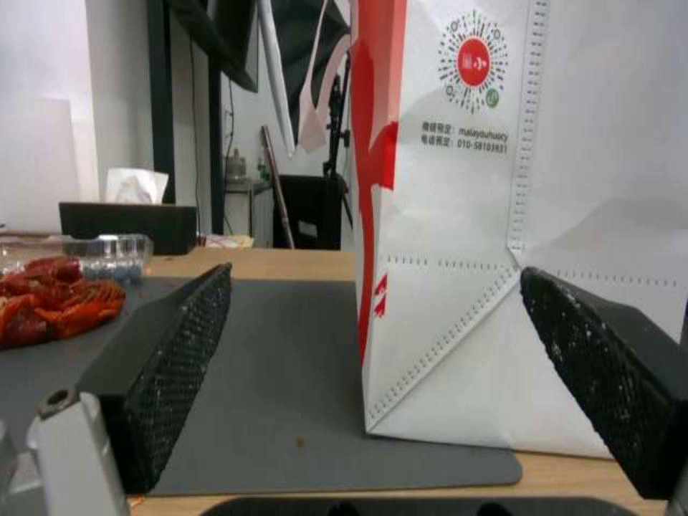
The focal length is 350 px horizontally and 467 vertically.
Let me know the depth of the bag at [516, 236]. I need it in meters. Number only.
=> 0.226
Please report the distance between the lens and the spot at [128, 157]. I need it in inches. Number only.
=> 35.0
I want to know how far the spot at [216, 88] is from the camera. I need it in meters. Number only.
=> 1.305
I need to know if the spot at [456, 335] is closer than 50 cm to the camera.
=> yes
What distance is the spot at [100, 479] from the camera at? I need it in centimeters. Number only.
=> 6.0
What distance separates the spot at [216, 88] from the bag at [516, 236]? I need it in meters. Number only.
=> 1.314
